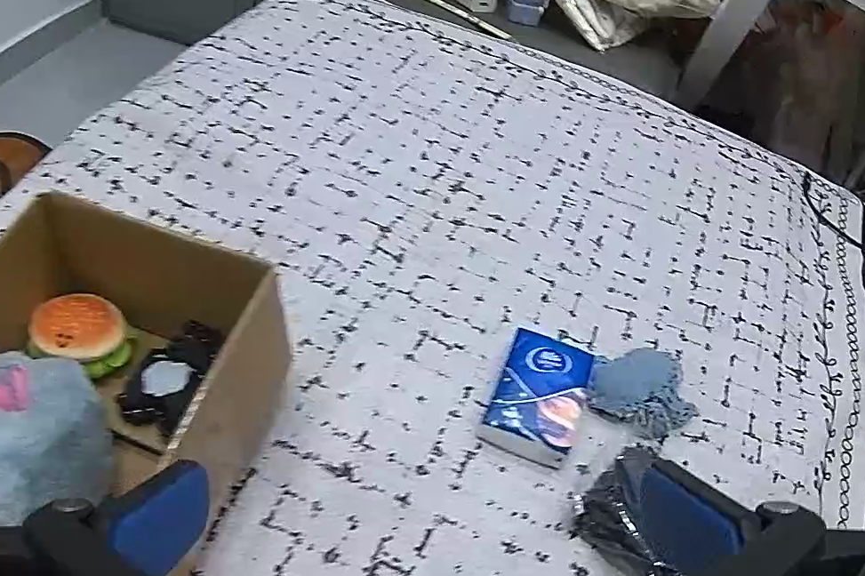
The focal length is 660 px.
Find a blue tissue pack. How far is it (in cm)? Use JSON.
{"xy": [540, 396], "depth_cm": 35.8}
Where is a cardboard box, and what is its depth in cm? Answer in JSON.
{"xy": [164, 279], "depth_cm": 33.0}
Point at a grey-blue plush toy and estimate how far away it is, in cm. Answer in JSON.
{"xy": [31, 439], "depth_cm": 25.4}
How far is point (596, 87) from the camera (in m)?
0.630
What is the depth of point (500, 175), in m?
0.521
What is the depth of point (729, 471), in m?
0.353
